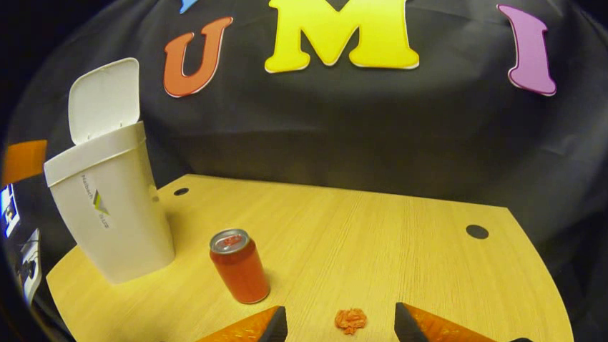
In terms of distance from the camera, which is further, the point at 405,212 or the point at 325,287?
the point at 405,212

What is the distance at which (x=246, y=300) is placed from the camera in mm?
260

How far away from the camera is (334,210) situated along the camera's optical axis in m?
0.510

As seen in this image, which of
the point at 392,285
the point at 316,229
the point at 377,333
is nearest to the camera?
the point at 377,333

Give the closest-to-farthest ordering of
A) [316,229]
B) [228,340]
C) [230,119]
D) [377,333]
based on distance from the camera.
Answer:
[228,340]
[377,333]
[316,229]
[230,119]

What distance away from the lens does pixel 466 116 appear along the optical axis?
412 mm

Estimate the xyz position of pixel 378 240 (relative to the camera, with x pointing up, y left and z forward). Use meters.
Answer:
(-0.145, -0.139, 0.393)

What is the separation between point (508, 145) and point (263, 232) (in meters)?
0.617

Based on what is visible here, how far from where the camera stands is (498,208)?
452mm

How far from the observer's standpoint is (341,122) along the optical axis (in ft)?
1.725

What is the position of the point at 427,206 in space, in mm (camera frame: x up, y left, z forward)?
(-92, -304, 500)

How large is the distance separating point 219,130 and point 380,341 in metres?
0.679

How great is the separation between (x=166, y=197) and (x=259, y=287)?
54.3 centimetres

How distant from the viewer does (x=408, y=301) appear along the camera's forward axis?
0.243m

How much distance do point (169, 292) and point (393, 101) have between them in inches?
23.87

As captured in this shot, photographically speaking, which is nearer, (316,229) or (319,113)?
(316,229)

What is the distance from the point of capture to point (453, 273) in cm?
27.7

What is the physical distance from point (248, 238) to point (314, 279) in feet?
0.442

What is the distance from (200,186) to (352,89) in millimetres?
551

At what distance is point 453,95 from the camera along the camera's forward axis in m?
0.402

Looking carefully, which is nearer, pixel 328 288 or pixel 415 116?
pixel 328 288

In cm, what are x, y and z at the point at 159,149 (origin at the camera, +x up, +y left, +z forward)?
(11.4, 53.3, 72.1)

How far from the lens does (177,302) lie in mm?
263
